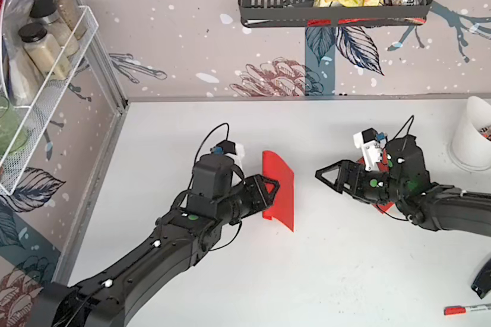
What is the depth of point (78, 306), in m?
0.46
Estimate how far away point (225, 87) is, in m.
1.26
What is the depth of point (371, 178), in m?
0.84
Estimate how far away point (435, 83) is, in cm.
125.0
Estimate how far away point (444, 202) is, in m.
0.69
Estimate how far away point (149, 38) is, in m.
1.12
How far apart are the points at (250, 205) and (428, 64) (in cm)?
70.7
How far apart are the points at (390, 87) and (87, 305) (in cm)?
99.5
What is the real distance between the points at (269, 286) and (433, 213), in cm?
38.3
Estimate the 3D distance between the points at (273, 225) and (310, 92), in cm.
52.4
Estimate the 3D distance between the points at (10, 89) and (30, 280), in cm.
42.2
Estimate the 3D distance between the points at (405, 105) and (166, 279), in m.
0.92
